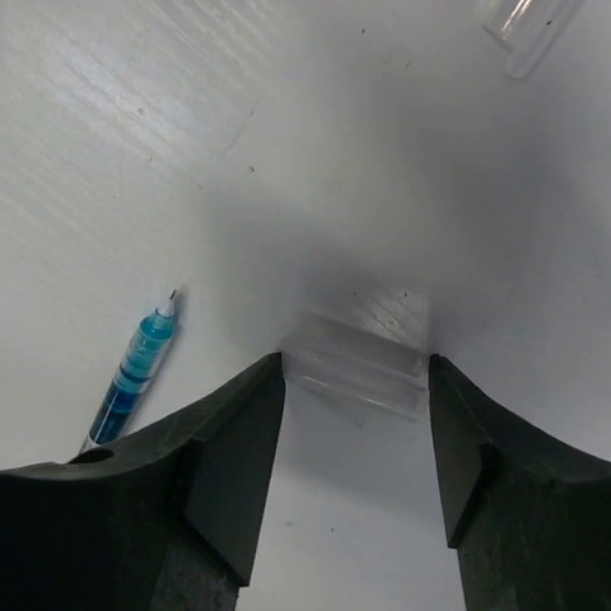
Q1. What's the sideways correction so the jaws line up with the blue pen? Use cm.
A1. 5.6 cm to the left

